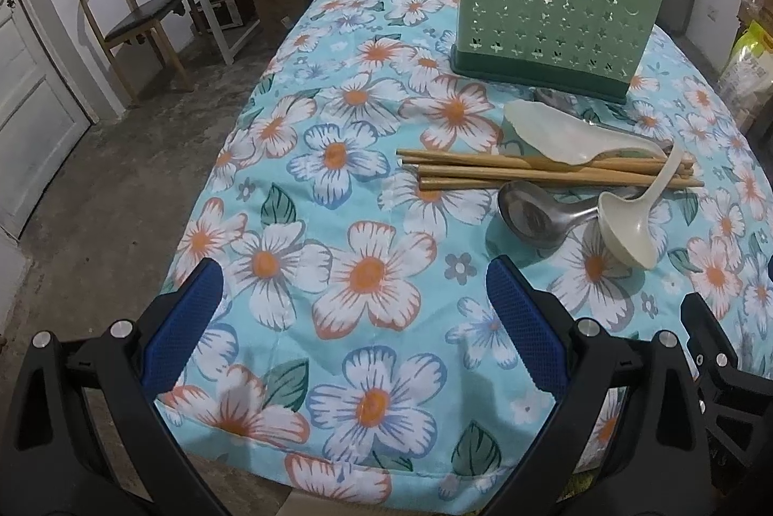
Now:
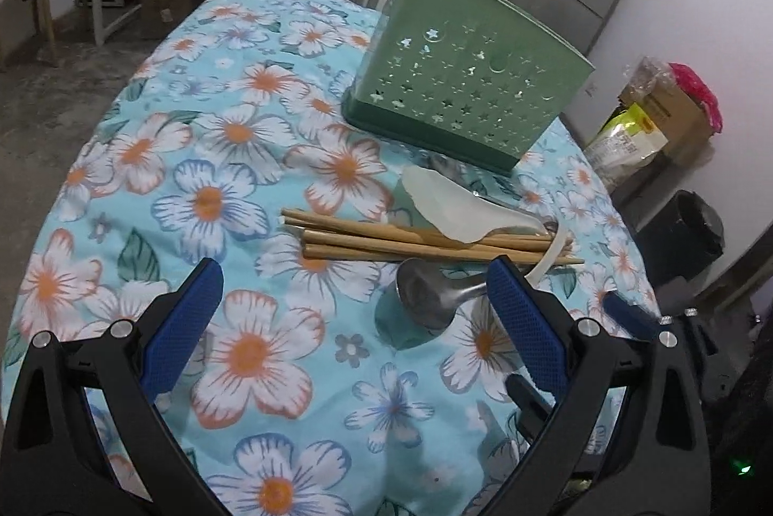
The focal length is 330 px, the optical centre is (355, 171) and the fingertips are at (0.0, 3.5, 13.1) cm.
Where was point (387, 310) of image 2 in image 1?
[497, 232]
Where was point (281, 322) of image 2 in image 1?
[397, 245]
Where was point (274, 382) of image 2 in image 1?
[387, 298]
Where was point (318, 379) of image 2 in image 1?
[426, 295]
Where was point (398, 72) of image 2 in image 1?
[486, 18]
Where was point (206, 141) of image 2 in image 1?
[329, 108]
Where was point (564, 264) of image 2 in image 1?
[683, 188]
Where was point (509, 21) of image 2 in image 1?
out of view
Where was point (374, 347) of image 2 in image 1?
[482, 266]
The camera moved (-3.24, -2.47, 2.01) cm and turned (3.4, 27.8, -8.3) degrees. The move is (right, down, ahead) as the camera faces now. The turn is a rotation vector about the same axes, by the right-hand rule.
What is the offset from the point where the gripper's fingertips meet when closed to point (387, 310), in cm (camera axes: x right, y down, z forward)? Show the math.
Same point in image 1: (497, 232)
Lens distortion: too large to triangulate
Depth ≈ 16.6 cm
Right of the camera ≈ 1.8 cm
Down from the camera ≈ 7.5 cm
From the fingertips = (right, down, depth) - fingertips = (1.8, 7.5, 16.6) - (0.0, 3.5, 13.1) = (1.8, 4.0, 3.5) cm
Is that point where the fingertips would close? no
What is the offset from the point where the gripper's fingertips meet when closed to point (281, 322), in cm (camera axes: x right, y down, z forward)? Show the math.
Same point in image 1: (397, 245)
Lens distortion: too large to triangulate
Depth ≈ 14.4 cm
Right of the camera ≈ -3.6 cm
Down from the camera ≈ 7.3 cm
From the fingertips = (right, down, depth) - fingertips = (-3.6, 7.3, 14.4) - (0.0, 3.5, 13.1) = (-3.6, 3.8, 1.3) cm
Is that point where the fingertips would close? no
